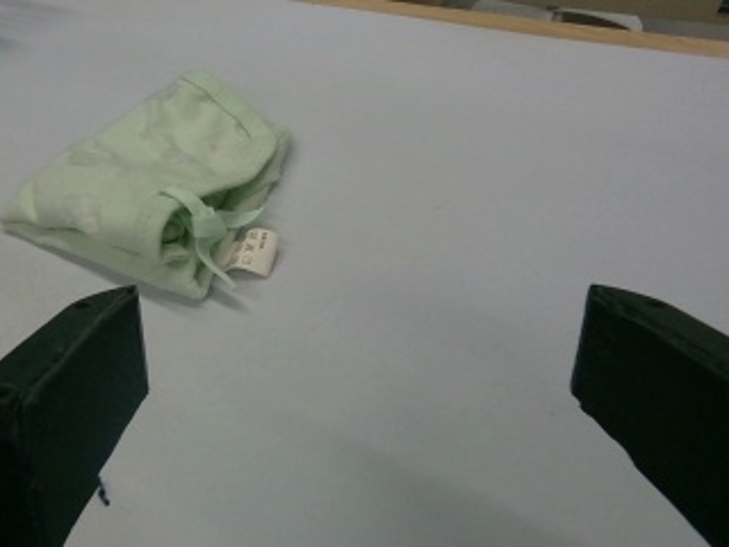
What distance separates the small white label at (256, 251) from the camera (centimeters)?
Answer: 20 cm, roughly.
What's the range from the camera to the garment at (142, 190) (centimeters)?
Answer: It's roughly 18 cm from the lens.
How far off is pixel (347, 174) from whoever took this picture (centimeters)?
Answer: Approximately 24 cm.
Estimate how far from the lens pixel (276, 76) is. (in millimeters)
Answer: Roughly 321 mm from the viewpoint.
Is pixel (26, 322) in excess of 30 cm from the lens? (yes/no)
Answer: No
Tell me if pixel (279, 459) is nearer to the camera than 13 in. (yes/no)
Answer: Yes
